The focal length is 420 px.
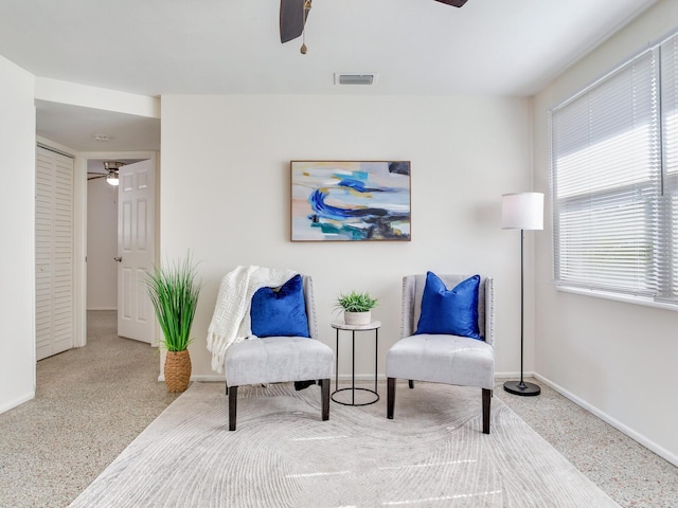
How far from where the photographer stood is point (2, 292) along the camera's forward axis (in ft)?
9.46

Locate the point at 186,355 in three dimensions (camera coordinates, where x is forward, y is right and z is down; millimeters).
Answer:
(3213, -1151, 766)

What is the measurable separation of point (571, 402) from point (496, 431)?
83 cm

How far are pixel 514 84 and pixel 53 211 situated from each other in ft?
14.8

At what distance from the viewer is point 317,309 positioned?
3.50m

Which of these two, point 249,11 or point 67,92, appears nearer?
point 249,11

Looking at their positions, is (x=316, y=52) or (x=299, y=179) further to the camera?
(x=299, y=179)

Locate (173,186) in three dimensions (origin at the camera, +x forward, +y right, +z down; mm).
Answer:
(3477, -1358, -551)

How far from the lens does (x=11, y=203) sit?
294 cm

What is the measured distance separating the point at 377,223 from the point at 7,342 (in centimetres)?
279

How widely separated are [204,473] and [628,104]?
3.01 m

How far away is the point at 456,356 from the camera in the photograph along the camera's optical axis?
8.23 feet

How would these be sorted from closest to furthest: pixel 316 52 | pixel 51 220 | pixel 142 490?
pixel 142 490
pixel 316 52
pixel 51 220

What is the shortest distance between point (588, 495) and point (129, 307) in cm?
487

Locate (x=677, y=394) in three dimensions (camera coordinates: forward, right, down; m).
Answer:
(2.10, 1.68, 0.70)

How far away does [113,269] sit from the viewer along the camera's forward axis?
7711 millimetres

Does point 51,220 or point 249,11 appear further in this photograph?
point 51,220

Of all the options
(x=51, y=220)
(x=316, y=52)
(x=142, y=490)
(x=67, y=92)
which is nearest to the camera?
(x=142, y=490)

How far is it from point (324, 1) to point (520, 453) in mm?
2536

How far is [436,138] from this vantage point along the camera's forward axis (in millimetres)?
3549

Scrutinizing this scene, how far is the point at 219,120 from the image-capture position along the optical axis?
3.50m

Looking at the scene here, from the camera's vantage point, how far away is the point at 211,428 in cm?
255

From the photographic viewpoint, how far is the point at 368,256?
351cm
